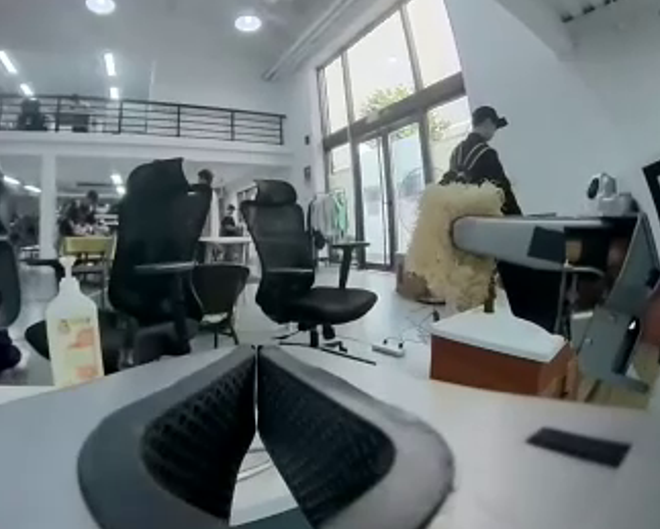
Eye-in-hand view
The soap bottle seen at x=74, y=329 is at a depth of 0.46 m.
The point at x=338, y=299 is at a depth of 1.66 m.
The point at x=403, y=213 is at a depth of 4.92 m.
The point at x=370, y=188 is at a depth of 5.47 m.
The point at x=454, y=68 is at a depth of 3.74 m.
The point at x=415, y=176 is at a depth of 4.63 m.
